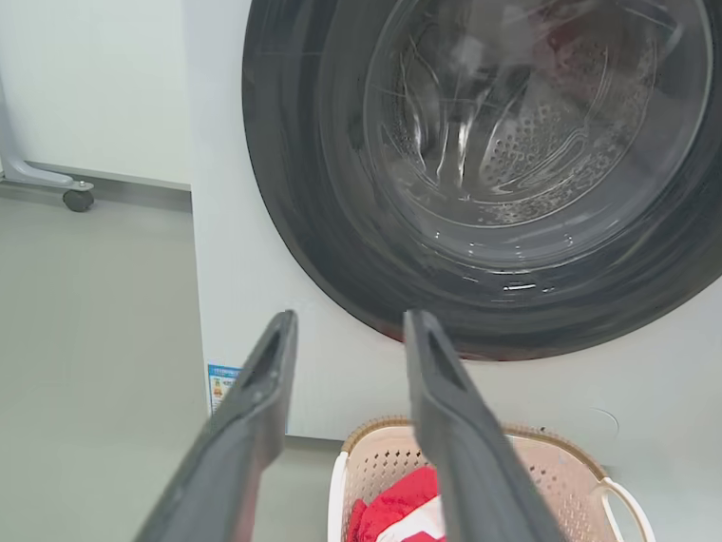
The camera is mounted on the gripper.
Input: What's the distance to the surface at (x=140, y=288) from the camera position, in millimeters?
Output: Roughly 910 mm.
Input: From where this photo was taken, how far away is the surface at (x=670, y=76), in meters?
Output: Roughly 0.417 m.
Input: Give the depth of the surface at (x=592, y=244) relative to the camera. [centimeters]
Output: Roughly 47.9 cm.
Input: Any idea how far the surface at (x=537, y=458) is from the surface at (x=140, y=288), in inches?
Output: Roughly 30.5 in.
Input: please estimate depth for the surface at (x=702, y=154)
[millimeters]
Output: Roughly 428 mm.
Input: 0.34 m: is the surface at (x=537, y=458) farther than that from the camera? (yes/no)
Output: Yes.
